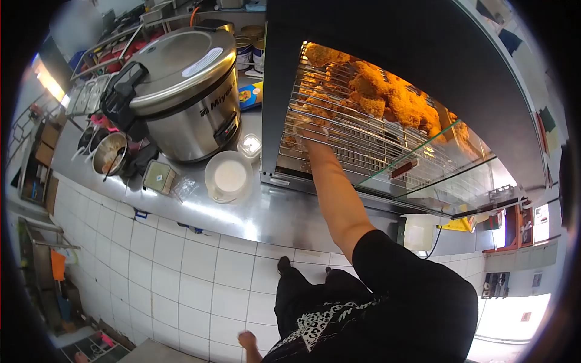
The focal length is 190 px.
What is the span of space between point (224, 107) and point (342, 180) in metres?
0.435

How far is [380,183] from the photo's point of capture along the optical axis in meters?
0.814

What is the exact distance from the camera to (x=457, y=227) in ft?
2.320

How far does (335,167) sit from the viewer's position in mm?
398

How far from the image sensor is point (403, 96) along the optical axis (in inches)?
12.77

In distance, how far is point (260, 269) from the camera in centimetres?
133.5

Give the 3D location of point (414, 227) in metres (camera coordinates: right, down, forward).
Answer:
(0.521, 0.176, 0.637)

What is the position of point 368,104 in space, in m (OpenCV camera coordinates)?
(0.156, -0.163, 0.323)

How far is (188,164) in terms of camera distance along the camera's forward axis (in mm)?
634

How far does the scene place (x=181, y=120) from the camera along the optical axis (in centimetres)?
48.1

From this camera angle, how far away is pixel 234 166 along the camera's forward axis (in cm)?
59.3

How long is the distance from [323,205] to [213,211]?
389mm

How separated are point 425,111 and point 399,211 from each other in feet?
1.397

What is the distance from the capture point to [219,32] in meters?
0.360

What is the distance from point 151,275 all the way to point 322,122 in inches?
69.46

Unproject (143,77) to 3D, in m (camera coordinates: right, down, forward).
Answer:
(-0.350, -0.259, 0.279)
